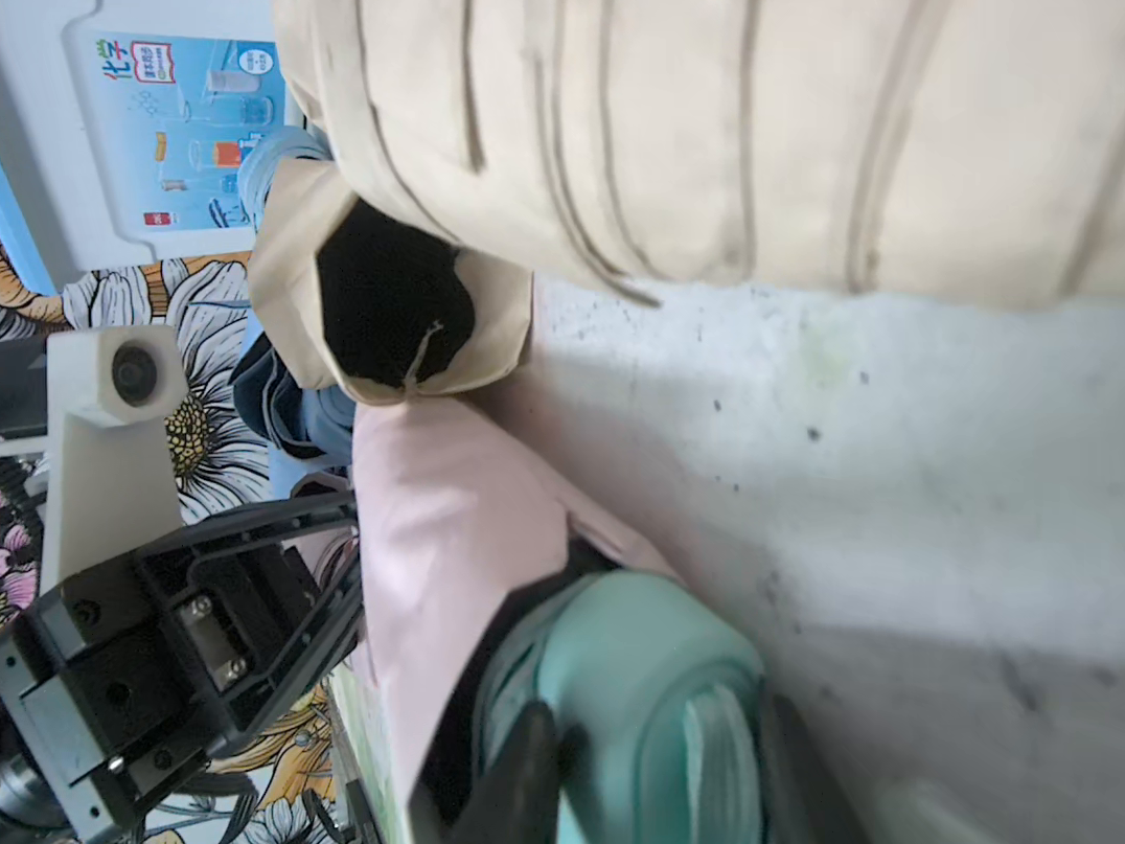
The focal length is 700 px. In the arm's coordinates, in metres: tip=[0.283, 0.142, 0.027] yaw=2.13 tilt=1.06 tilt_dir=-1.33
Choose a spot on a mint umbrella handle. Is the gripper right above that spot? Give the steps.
Mint umbrella handle: at (649, 683)
Spot straight below the gripper: (775, 680)
Offset right in the picture ≈ 0.006 m (as if seen from straight overhead; perspective puts the point's pixel left of the landing spot)
Offset up in the picture ≈ 0.012 m
Picture right, in the arm's axes = (cos(yaw), sin(yaw)) = (cos(2.13), sin(2.13)) = (-0.531, 0.848)
Picture up, in the arm's axes = (-sin(yaw), cos(yaw)) = (-0.848, -0.531)
Move = offset right × picture right + offset up × picture up = 0.006 × (-0.531, 0.848) + 0.012 × (-0.848, -0.531) = (-0.013, -0.001) m
Target = tip + move = (0.283, 0.142) + (-0.013, -0.001) = (0.270, 0.141) m
Length of the move = √((-0.013)² + (-0.001)²) = 0.013 m
Lined up (within 0.02 m)? 0.013 < 0.02, so yes
